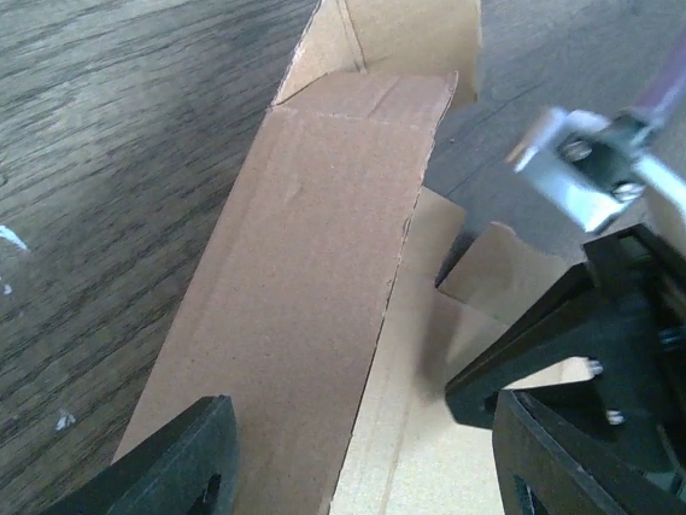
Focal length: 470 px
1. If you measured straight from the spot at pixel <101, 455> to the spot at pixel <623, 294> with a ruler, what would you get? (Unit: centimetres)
18.0 centimetres
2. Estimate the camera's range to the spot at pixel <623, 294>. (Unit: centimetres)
14.8 centimetres
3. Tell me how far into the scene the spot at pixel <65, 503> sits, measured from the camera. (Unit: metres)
0.058 metres
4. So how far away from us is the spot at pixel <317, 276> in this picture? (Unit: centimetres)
11.3 centimetres
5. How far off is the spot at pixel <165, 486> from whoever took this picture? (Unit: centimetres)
6.5 centimetres
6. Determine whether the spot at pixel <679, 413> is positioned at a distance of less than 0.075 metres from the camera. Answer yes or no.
no
